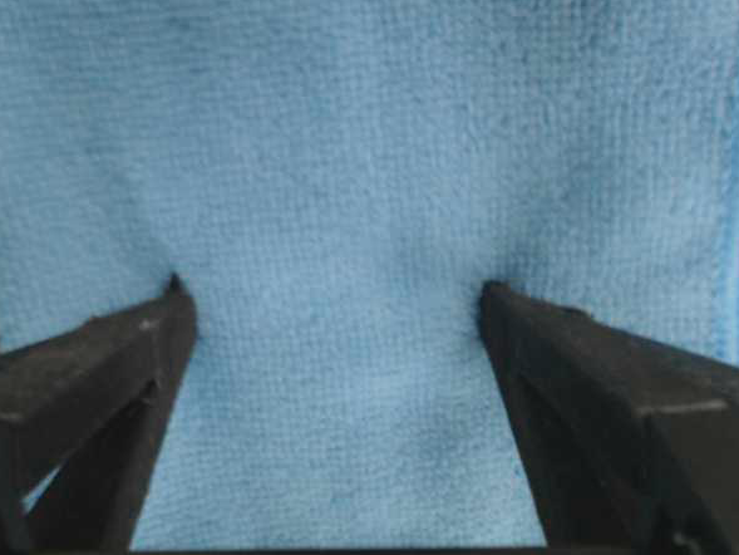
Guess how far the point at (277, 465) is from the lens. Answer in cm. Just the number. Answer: 15.2
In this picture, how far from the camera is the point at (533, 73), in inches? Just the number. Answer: 5.0
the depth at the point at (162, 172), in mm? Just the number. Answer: 131
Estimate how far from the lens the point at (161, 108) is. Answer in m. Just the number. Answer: 0.128
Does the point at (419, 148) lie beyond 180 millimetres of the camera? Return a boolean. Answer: false
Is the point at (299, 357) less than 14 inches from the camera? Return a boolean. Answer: true
